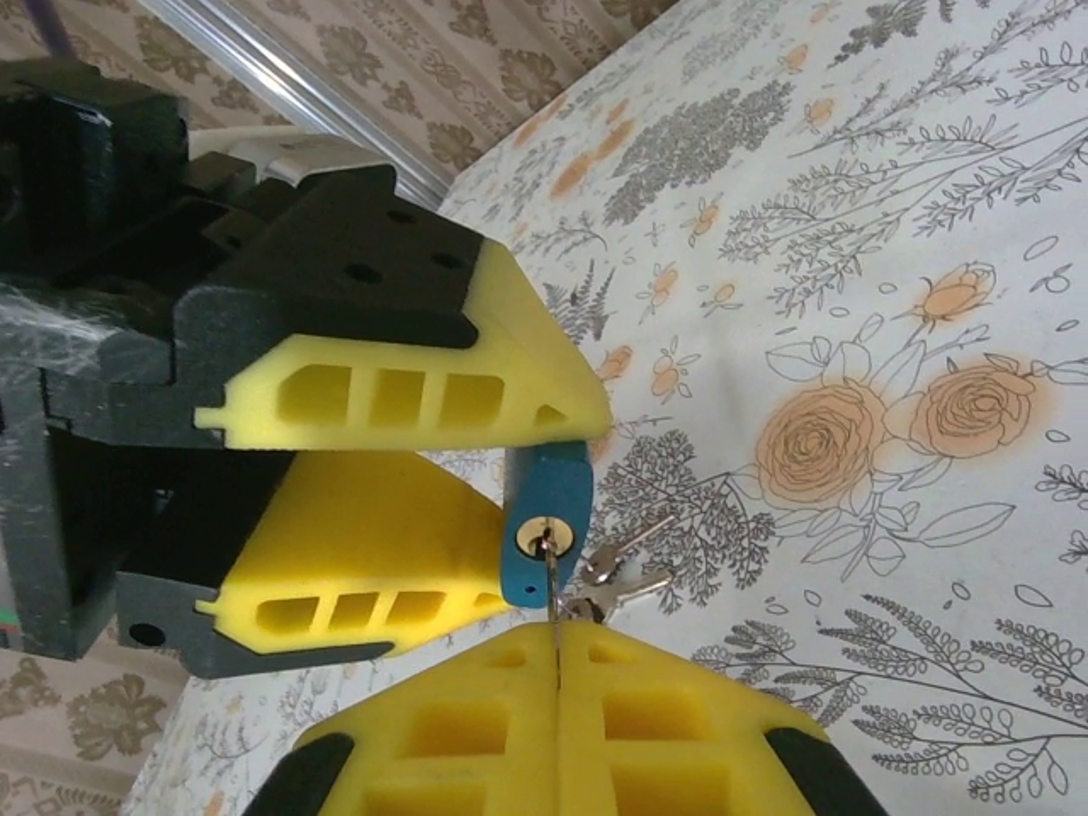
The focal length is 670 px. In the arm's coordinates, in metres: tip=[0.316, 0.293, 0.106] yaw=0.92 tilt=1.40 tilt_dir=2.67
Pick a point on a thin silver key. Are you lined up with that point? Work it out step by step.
Thin silver key: at (551, 599)
Where the gripper would land if lowered vertically: below the picture
Gap right in the picture ≈ -0.014 m
Gap up in the picture ≈ 0.023 m
Picture right, in the arm's axes = (cos(yaw), sin(yaw)) = (cos(0.92), sin(0.92)) = (0.606, 0.796)
Picture up, in the arm's axes = (-sin(yaw), cos(yaw)) = (-0.796, 0.606)
Move = gap right × picture right + gap up × picture up = -0.014 × (0.606, 0.796) + 0.023 × (-0.796, 0.606) = (-0.027, 0.003) m
Goal = tip + move = (0.316, 0.293) + (-0.027, 0.003) = (0.289, 0.296) m
Distance to move = √((-0.027)² + 0.003²) = 0.027 m
Lined up (within 0.02 m)? 0.027 ≥ 0.02, so no
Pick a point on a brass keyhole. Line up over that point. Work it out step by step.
Brass keyhole: at (543, 539)
Where the gripper would land if lowered vertically: below the picture
Gap right in the picture ≈ -0.007 m
Gap up in the picture ≈ 0.030 m
Picture right, in the arm's axes = (cos(yaw), sin(yaw)) = (cos(0.92), sin(0.92)) = (0.606, 0.796)
Picture up, in the arm's axes = (-sin(yaw), cos(yaw)) = (-0.796, 0.606)
Move = gap right × picture right + gap up × picture up = -0.007 × (0.606, 0.796) + 0.030 × (-0.796, 0.606) = (-0.028, 0.013) m
Goal = tip + move = (0.316, 0.293) + (-0.028, 0.013) = (0.288, 0.306) m
Distance to move = √((-0.028)² + 0.013²) = 0.031 m
Lined up before the move (within 0.02 m)? 0.031 ≥ 0.02, so no
